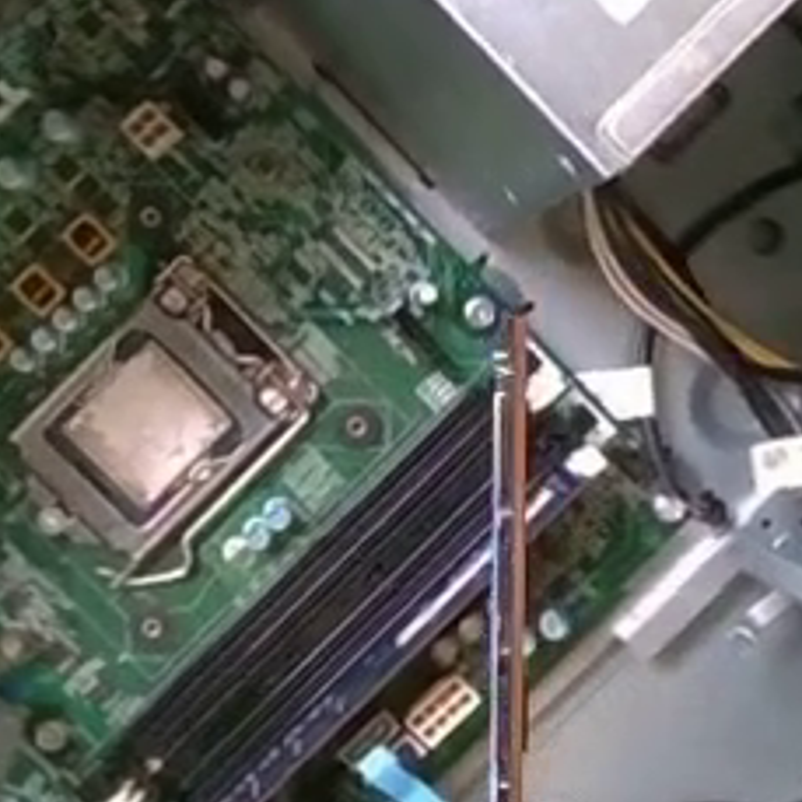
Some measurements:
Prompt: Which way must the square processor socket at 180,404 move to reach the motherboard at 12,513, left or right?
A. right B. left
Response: B

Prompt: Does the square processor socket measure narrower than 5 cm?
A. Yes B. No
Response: B

